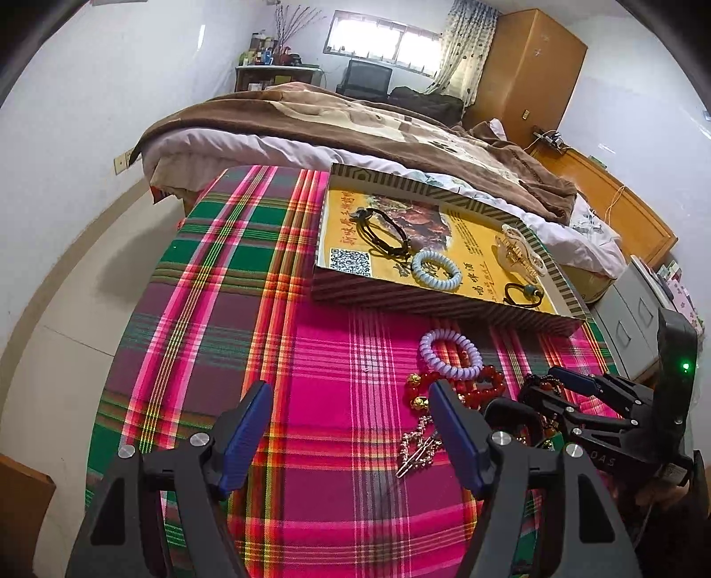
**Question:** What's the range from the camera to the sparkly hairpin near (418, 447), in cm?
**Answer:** ~15.6cm

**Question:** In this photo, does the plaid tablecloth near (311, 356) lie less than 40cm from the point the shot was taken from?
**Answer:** yes

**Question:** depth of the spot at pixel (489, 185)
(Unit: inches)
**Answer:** ~31.7in

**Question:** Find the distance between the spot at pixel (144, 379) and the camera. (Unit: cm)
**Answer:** ~13.9cm

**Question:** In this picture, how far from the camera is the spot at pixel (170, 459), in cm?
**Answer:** ~6.4cm

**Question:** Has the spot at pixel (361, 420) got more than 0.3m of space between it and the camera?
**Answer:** no

